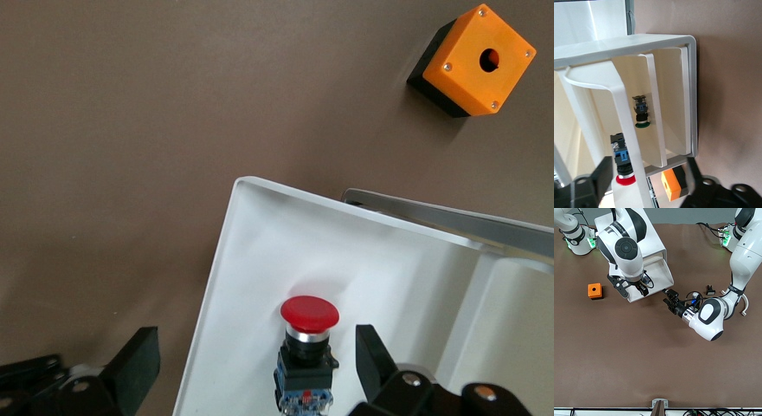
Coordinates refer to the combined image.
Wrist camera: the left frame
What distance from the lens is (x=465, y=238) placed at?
18.8 cm

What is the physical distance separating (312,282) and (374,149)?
206mm

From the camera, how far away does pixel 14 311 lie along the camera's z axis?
35.5 cm

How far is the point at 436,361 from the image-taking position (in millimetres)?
215

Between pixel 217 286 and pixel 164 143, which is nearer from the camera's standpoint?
pixel 217 286

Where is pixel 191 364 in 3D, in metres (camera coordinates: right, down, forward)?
(-0.062, 0.108, 0.233)

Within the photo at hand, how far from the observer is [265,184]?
19.8 centimetres

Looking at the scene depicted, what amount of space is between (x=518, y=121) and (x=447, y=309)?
1.027ft

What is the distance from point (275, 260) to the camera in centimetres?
22.9

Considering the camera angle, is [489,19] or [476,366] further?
[489,19]

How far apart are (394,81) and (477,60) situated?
8.2 centimetres

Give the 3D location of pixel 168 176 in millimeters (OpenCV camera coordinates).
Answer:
(-117, -35, 354)

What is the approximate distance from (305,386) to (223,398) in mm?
70

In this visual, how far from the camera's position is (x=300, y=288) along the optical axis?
0.24 metres

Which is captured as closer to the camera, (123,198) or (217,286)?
(217,286)

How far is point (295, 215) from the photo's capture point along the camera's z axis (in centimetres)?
22.6

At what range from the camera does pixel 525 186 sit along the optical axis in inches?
16.56
